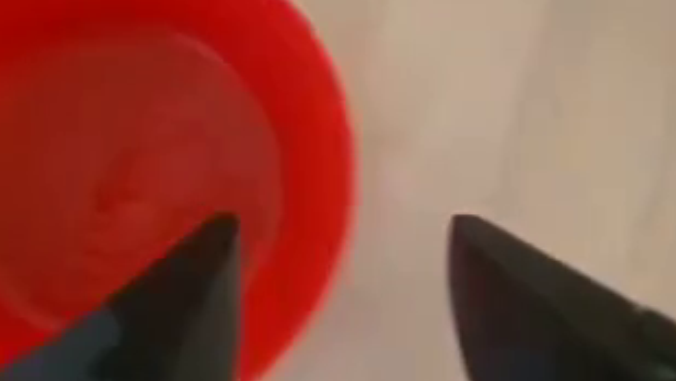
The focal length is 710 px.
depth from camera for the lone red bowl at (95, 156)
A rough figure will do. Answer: 0.22 m
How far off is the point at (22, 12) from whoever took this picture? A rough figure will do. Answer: 0.21 m
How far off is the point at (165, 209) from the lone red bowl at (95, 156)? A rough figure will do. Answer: 0.03 m
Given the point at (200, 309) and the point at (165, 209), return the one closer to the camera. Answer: The point at (200, 309)
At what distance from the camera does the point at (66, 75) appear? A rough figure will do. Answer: 0.22 m
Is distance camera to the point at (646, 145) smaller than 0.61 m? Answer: Yep
